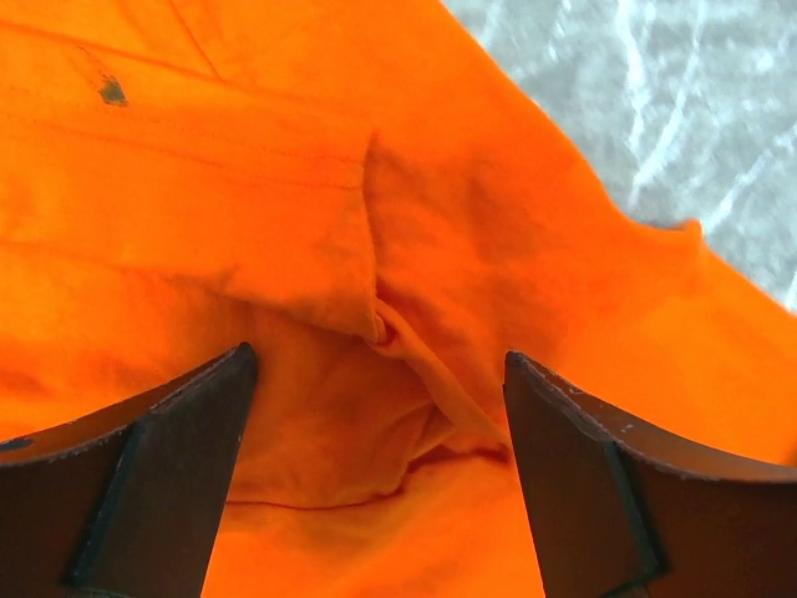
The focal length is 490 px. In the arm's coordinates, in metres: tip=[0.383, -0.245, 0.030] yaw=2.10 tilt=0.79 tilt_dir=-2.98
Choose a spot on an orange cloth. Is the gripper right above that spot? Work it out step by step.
Orange cloth: pixel (316, 181)
Where the gripper would land: (369, 353)
Error right in the image ≈ -0.016 m
Error up in the image ≈ 0.054 m
Image right, in the arm's axes = (cos(yaw), sin(yaw)) = (cos(2.10), sin(2.10)) = (-0.505, 0.863)
Image up, in the arm's axes = (-sin(yaw), cos(yaw)) = (-0.863, -0.505)
Move = error right × image right + error up × image up = -0.016 × (-0.505, 0.863) + 0.054 × (-0.863, -0.505) = (-0.039, -0.041) m
Target = tip + move = (0.383, -0.245) + (-0.039, -0.041) = (0.344, -0.286) m
Distance to move = √((-0.039)² + (-0.041)²) = 0.057 m
Lined up (within 0.02 m)? 0.057 ≥ 0.02, so no
